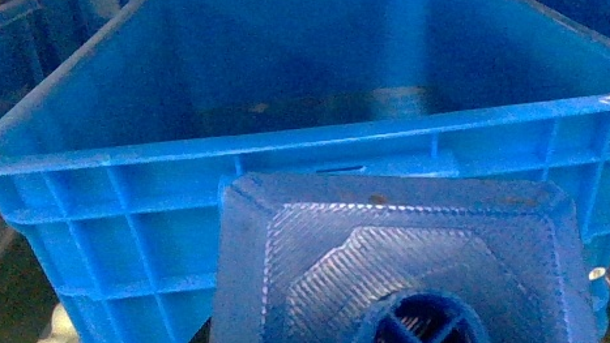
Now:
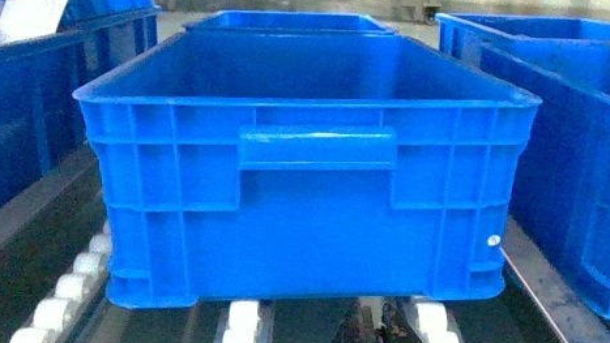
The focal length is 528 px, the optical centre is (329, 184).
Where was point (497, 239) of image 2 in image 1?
[601, 271]
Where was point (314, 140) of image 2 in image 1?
hidden
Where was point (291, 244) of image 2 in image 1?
hidden
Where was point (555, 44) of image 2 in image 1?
out of view
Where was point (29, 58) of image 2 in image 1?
out of view
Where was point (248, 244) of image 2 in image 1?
hidden
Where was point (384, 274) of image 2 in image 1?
hidden
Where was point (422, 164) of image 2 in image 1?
hidden
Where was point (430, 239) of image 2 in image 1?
hidden
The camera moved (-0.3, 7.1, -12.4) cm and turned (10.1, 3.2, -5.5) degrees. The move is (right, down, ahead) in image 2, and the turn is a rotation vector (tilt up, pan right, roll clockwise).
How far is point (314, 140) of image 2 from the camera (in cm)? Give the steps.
Same point in image 1: hidden, so can't triangulate
Depth by eye ≈ 33.8 cm
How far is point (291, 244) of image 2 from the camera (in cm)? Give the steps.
Same point in image 1: hidden, so can't triangulate
Depth by eye ≈ 39.1 cm
